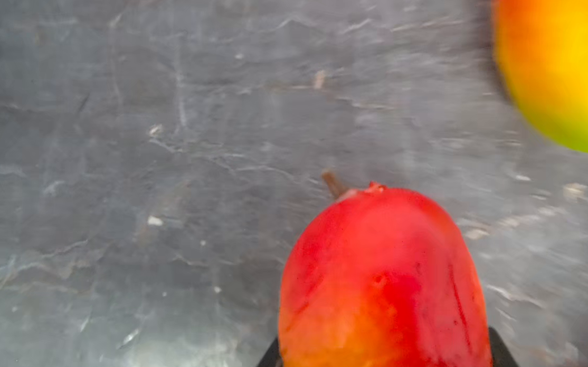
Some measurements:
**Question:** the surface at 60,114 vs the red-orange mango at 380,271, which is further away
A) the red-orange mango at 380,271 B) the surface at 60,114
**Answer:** B

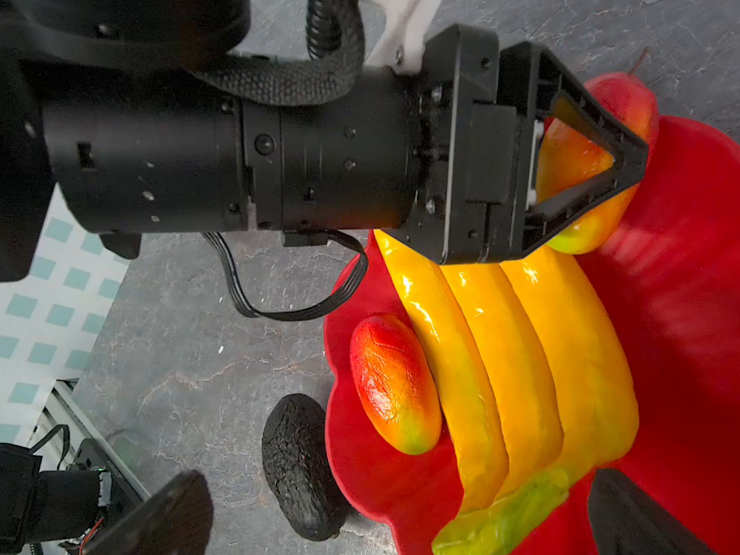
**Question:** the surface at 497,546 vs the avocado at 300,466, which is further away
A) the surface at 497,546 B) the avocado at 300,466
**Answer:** B

